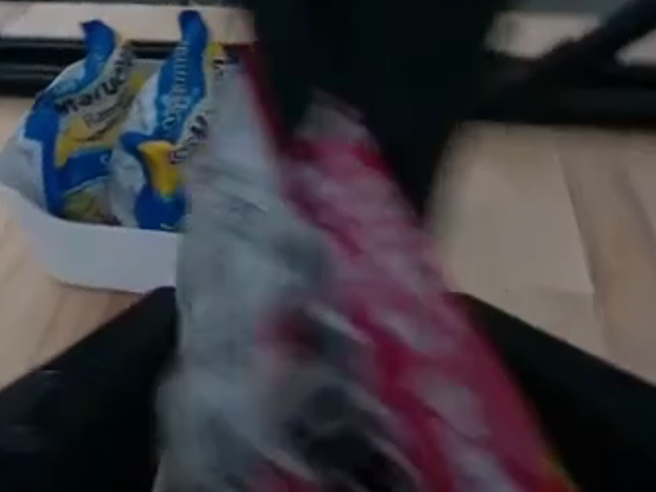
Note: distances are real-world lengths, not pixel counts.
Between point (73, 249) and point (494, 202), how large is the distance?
0.891 ft

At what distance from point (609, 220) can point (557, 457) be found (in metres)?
0.383

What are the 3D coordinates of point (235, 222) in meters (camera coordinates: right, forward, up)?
(-0.013, 0.089, 0.003)

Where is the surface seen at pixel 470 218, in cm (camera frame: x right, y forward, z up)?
(9.2, 42.6, 1.8)

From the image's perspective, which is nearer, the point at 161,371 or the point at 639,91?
the point at 161,371

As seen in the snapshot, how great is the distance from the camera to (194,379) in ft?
0.273

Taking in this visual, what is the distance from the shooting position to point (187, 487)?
0.079 metres

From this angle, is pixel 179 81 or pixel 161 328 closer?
pixel 161 328

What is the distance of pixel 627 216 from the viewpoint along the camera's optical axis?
1.402ft

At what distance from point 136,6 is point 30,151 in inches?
15.73

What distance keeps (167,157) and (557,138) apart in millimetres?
309

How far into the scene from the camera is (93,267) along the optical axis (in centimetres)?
35.9

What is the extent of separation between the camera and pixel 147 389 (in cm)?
8.2

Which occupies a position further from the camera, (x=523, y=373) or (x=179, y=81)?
(x=179, y=81)

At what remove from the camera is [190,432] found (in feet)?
0.265

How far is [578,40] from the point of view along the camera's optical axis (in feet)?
1.543

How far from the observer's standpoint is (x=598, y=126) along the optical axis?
50.1 centimetres

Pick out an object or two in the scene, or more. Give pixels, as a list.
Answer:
- packet [363, 351]
